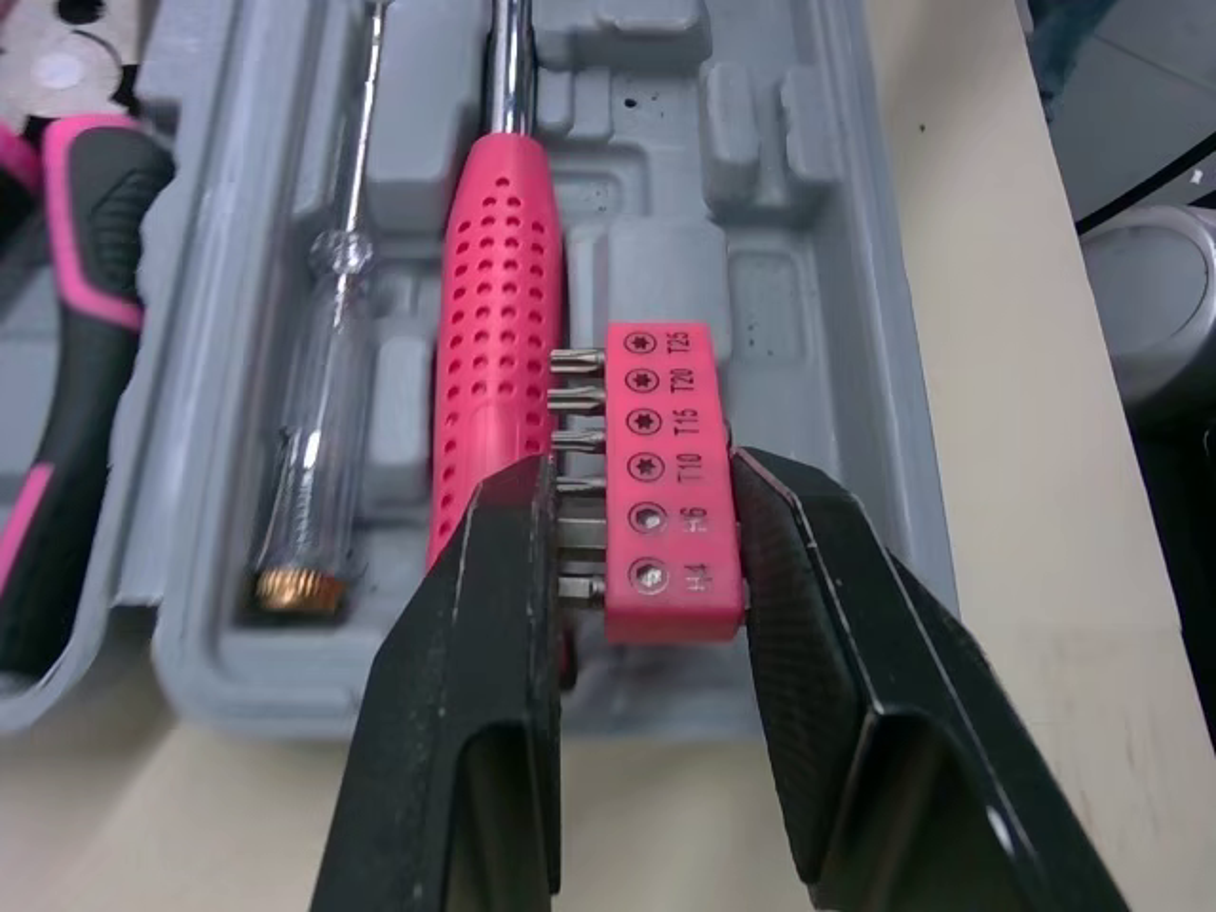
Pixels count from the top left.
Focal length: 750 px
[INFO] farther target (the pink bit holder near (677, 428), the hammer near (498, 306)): hammer
